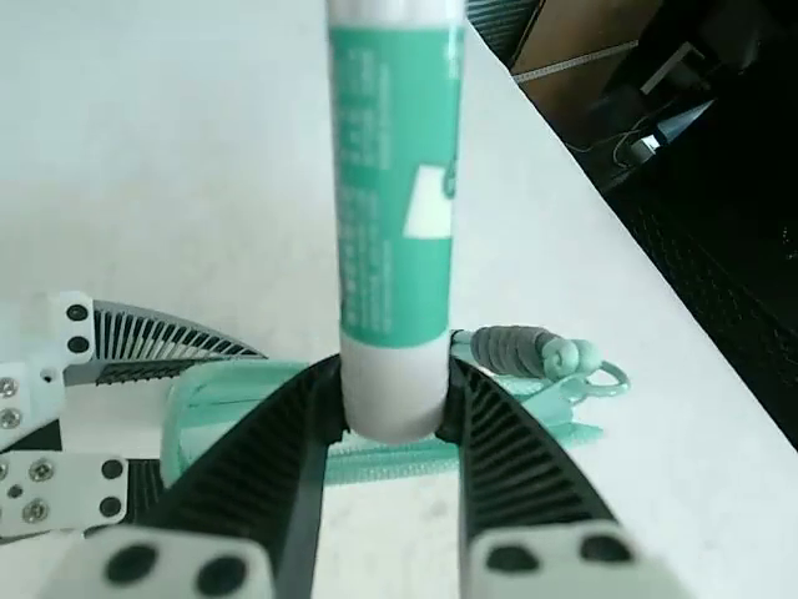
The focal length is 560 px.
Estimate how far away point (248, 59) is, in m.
0.42
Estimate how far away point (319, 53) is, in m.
0.45
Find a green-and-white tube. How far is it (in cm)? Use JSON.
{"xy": [394, 49], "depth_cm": 8.9}
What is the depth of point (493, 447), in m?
0.10
